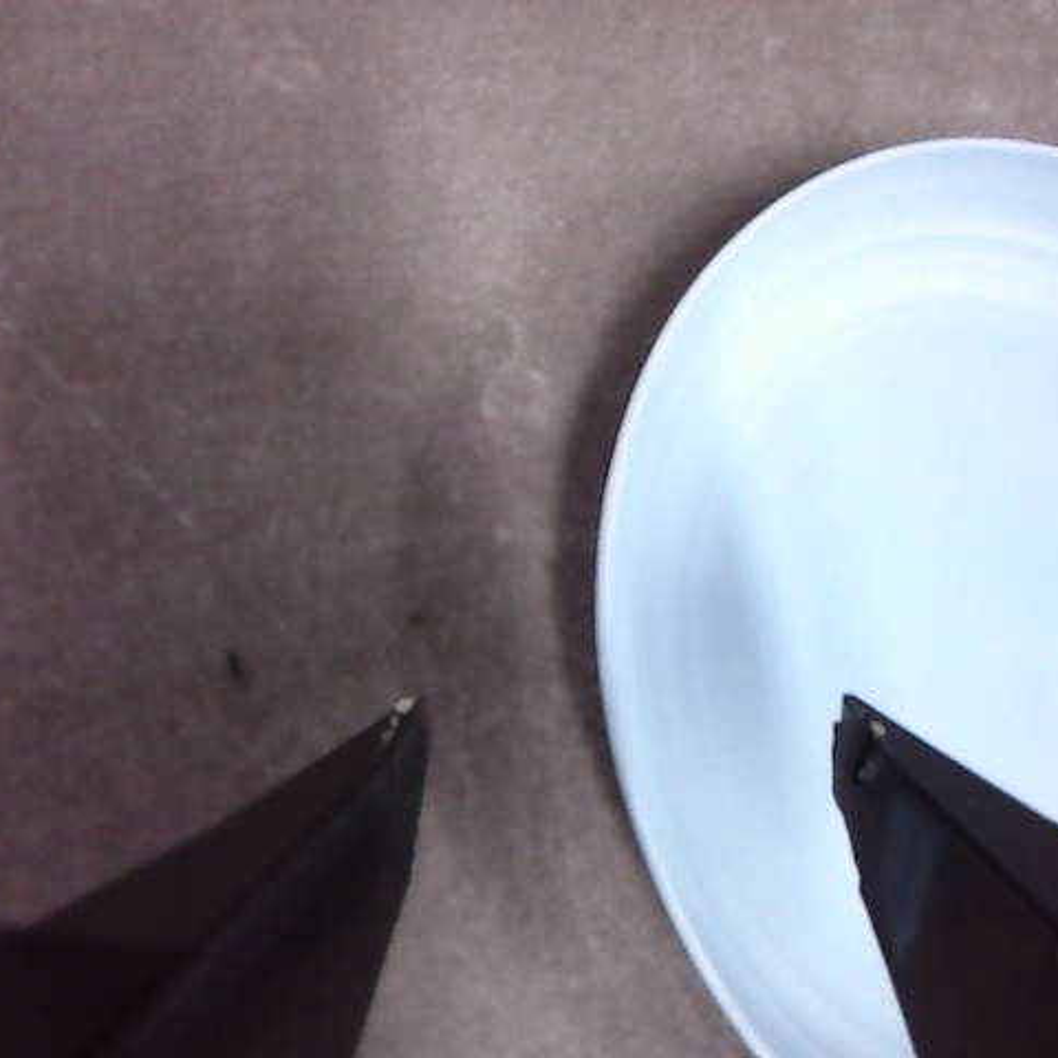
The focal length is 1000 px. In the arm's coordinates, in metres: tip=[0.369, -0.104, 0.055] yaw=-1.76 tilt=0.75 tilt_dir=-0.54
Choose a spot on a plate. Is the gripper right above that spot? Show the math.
Plate: pixel (966, 530)
Spot straight below the gripper: (544, 771)
Offset right in the picture ≈ 0.091 m
Offset up in the picture ≈ 0.053 m
Picture right, in the arm's axes = (cos(yaw), sin(yaw)) = (cos(-1.76), sin(-1.76)) = (-0.188, -0.982)
Picture up, in the arm's axes = (-sin(yaw), cos(yaw)) = (0.982, -0.188)
Move = offset right × picture right + offset up × picture up = 0.091 × (-0.188, -0.982) + 0.053 × (0.982, -0.188) = (0.035, -0.099) m
New position = tip + move = (0.369, -0.104) + (0.035, -0.099) = (0.404, -0.203) m
Length of the move = √(0.035² + (-0.099)²) = 0.105 m
Lined up (within 0.02 m)? 0.105 ≥ 0.02, so no
